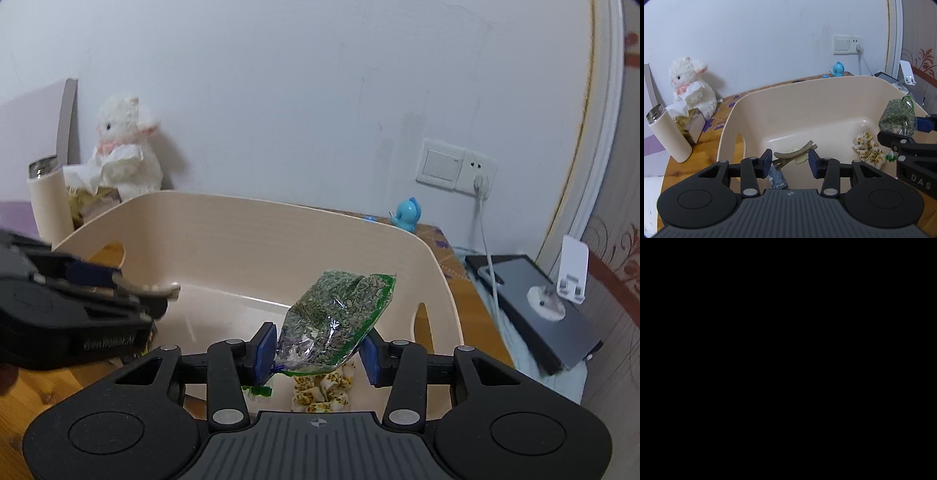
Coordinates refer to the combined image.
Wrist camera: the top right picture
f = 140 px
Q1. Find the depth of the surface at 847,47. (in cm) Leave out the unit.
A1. 52.4

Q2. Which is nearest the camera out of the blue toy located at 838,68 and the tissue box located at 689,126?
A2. tissue box

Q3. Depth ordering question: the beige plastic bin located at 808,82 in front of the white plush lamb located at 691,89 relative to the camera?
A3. Yes.

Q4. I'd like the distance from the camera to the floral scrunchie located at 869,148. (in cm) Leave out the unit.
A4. 22.8

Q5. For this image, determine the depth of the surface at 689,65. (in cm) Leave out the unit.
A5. 32.1

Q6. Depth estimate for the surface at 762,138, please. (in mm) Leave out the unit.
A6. 291

